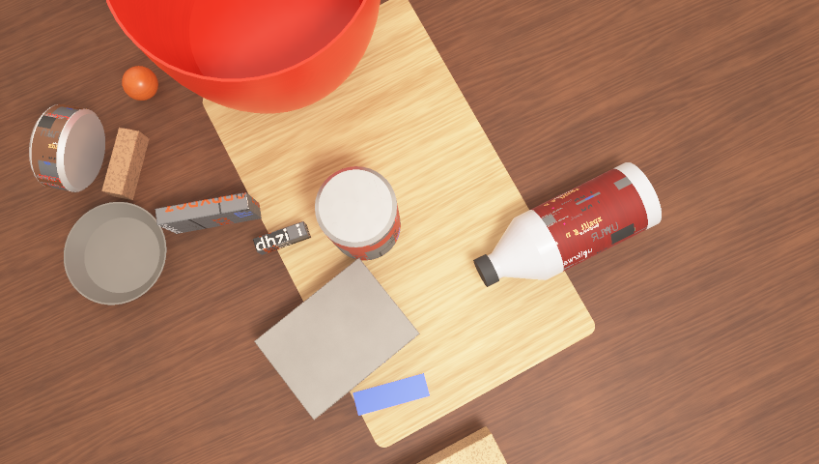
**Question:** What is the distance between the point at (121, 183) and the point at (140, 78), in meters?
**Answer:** Approximately 0.11 metres.

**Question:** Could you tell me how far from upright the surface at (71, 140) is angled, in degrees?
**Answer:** Approximately 1 deg.

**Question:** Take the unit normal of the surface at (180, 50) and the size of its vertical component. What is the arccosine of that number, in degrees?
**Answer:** Approximately 70 deg.

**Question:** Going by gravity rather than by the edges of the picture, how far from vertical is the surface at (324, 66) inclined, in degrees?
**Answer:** Approximately 1 deg.

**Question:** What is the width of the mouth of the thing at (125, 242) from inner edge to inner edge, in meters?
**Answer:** Approximately 0.10 metres.

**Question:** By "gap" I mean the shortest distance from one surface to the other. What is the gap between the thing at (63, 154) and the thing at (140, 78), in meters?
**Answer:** Approximately 0.04 metres.

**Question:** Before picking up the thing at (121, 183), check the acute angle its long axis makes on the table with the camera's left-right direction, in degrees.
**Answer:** Approximately 79 deg.

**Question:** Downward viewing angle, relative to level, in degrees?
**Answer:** Approximately 81 deg.

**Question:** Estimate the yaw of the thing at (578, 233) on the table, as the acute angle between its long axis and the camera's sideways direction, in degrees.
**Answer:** Approximately 26 deg.

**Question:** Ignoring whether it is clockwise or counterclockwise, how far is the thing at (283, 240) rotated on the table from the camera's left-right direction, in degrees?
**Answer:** Approximately 20 deg.

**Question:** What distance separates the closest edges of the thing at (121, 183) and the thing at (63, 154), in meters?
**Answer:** Approximately 0.02 metres.

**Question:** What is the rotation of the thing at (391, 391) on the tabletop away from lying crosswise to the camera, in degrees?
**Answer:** Approximately 15 deg.

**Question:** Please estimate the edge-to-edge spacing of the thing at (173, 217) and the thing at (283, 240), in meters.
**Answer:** Approximately 0.02 metres.

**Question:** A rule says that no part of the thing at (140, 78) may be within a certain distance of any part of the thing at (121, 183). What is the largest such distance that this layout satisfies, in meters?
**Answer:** Approximately 0.04 metres.

